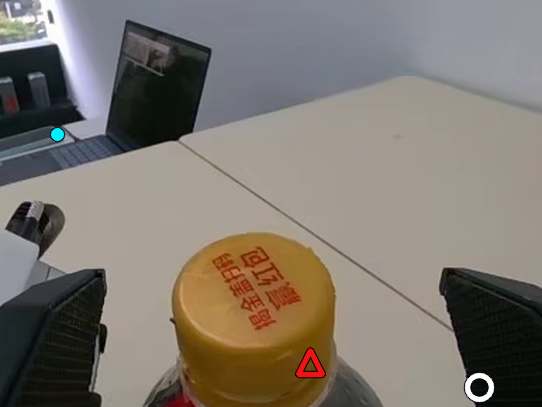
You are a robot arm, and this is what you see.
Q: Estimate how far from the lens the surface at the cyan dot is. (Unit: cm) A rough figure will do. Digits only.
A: 100
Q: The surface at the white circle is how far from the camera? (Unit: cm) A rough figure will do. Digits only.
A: 9
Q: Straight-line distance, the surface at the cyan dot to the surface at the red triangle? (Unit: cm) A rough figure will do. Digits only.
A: 101
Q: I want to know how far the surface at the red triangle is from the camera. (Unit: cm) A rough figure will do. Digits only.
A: 9
